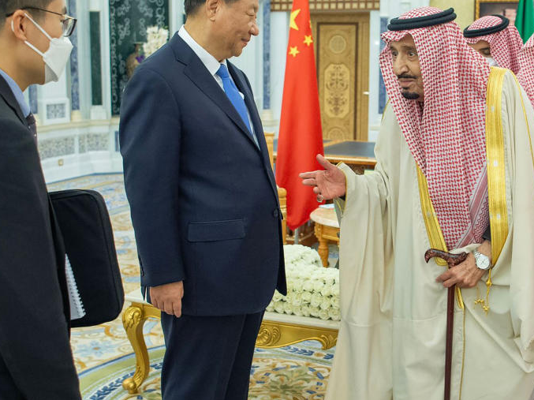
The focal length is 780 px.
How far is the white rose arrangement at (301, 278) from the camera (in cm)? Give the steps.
Opposite edges: (303, 245), (303, 317)
Real span ≈ 29.7 cm
Span in the image = 317 − 245 = 72 px
Depth = focal length × real span ÷ span in the image = 780 × 29.7 ÷ 72 = 321.8 cm
